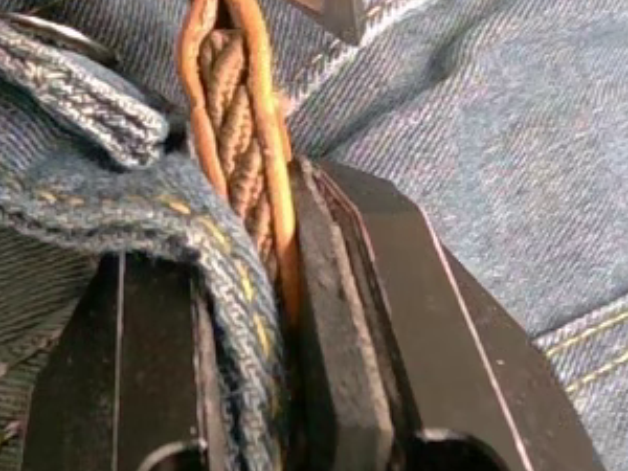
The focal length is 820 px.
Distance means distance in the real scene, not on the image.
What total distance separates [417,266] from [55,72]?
3.6 centimetres

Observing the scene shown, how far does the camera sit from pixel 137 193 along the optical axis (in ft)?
0.22

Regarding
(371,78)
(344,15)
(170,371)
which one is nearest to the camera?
(170,371)

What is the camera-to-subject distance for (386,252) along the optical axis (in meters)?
0.07

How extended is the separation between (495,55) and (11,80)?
0.314ft

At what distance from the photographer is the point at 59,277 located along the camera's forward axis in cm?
10.4

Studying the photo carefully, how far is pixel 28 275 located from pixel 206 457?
0.05 metres

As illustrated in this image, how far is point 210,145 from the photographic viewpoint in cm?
7.3

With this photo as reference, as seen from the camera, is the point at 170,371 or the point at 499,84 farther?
the point at 499,84

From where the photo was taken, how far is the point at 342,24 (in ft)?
0.32

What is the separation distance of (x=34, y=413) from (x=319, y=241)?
0.091 ft

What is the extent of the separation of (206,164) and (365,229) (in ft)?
0.05

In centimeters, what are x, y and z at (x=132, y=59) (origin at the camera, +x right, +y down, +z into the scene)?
(-2.7, -2.7, 12.1)

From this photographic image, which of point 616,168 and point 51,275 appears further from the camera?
point 616,168

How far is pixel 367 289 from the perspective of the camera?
0.07 meters

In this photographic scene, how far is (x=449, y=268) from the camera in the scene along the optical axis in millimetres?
73

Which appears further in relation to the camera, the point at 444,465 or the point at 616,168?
the point at 616,168

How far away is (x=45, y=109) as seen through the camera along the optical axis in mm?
72

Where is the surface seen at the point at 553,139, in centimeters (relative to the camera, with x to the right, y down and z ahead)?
(4.0, -1.7, 14.6)

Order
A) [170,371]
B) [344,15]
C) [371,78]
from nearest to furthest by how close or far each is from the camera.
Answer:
[170,371] → [344,15] → [371,78]

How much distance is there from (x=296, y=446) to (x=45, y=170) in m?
0.03

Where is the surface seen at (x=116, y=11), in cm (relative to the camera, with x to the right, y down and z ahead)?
(-3.0, -3.5, 12.2)

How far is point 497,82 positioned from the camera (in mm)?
143
